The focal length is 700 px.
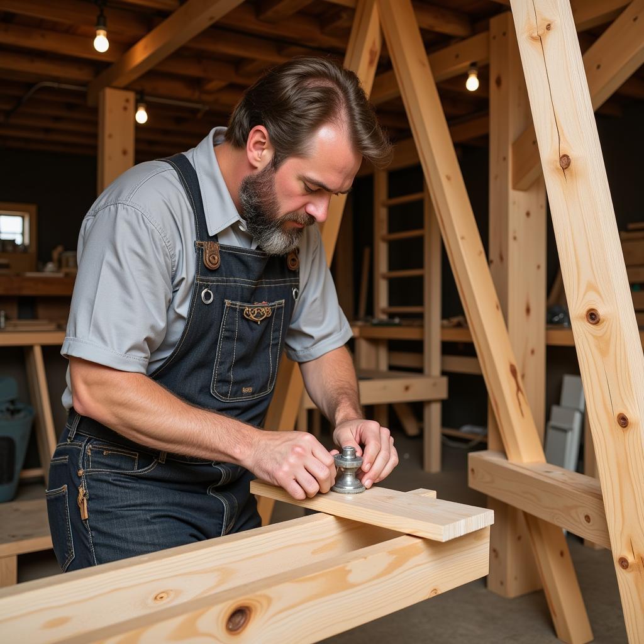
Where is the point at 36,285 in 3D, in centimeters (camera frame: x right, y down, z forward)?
(-215, -27, 528)

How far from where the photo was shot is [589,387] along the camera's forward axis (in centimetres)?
170

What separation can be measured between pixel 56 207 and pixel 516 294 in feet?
24.6

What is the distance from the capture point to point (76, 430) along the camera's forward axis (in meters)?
1.65

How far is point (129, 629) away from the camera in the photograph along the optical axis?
85 centimetres

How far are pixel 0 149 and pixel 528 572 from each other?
8034 millimetres

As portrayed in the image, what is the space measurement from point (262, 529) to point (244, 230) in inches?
30.2

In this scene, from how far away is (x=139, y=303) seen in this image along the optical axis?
4.77ft

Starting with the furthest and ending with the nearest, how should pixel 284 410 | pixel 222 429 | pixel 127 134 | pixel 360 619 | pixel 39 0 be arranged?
pixel 127 134 → pixel 39 0 → pixel 284 410 → pixel 222 429 → pixel 360 619

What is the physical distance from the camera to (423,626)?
285cm

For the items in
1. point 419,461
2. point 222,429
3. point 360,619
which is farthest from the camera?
point 419,461

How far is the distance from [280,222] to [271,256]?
0.45 feet

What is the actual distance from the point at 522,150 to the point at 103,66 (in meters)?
3.18

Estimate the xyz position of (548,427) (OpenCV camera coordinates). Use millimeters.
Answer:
(1462, 681, 4551)

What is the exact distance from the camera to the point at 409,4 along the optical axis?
9.04 feet

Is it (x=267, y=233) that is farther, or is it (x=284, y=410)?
(x=284, y=410)

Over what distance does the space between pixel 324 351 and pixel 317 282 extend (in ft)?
0.66

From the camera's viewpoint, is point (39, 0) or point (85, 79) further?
point (85, 79)

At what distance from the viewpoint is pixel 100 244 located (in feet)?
4.81

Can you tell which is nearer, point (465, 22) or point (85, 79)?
point (465, 22)

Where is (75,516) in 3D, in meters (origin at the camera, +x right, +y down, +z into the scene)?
(-0.57, 0.45, 1.62)

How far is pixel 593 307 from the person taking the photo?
1635mm

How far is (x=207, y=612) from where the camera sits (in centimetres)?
92
